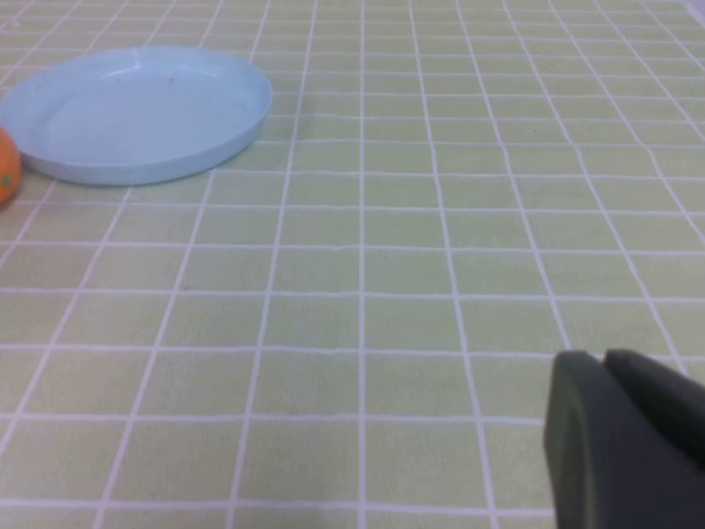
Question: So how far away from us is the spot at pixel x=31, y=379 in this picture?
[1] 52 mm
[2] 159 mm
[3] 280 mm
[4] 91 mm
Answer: 3

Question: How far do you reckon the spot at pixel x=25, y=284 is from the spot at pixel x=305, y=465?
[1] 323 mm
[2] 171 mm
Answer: 2

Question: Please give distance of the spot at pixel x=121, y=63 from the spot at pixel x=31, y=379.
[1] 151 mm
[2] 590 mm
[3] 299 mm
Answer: 3

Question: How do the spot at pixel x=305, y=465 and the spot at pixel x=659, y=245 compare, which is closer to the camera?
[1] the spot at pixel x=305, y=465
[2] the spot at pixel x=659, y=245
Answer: 1

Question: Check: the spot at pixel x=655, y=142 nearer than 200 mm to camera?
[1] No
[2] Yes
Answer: 1

